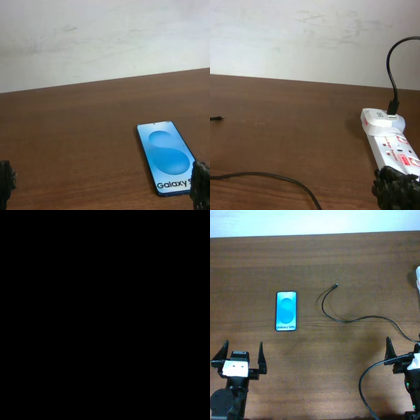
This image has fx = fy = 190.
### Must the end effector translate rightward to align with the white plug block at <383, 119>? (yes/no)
yes

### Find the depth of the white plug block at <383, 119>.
about 342 millimetres

